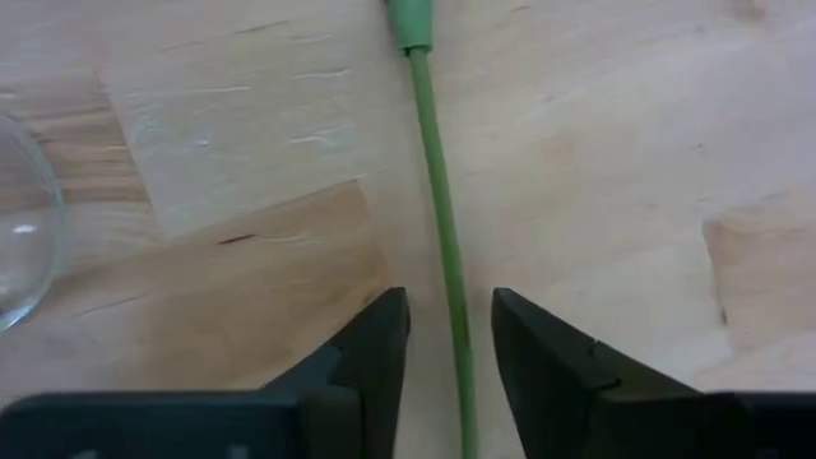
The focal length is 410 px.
For a straight-on approach to the pink flower located at (443, 230), what lateral and vertical repositioning does the gripper need first? Answer in centimetres.

0cm to the left, then 2cm up

What distance separates the pink flower located at (443, 230) from the camera? Answer in centimetres.

10cm

